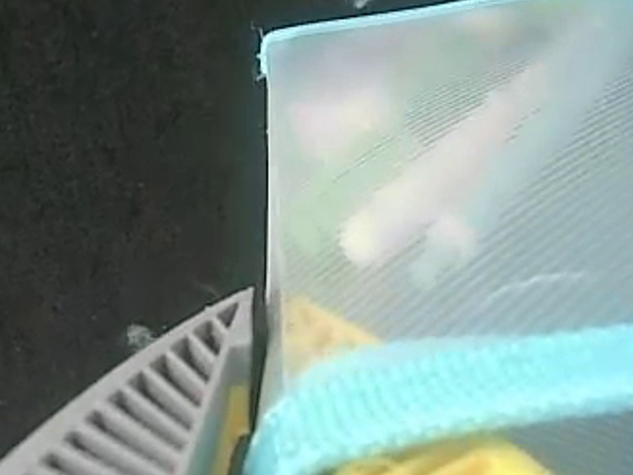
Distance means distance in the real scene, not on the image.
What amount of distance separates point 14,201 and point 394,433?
0.228m

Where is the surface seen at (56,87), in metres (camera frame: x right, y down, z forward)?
(-0.086, -0.050, 0.292)

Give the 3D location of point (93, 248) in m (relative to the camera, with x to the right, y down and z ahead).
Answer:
(-0.072, 0.003, 0.290)

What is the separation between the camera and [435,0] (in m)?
0.277

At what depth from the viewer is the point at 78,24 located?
29.1 cm

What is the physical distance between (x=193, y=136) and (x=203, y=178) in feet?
0.047

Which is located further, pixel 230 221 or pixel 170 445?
pixel 230 221

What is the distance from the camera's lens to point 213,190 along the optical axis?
28.5 centimetres

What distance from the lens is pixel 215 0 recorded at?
285mm

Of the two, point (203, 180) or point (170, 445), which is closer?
point (170, 445)

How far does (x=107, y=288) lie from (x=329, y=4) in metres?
0.117

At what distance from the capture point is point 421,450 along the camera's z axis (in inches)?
3.79

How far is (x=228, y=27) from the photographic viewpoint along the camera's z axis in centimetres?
28.5

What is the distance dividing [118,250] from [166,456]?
0.647 ft

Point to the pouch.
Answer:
[568,217]

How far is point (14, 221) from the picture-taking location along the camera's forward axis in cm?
29.4

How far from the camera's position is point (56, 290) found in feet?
0.957
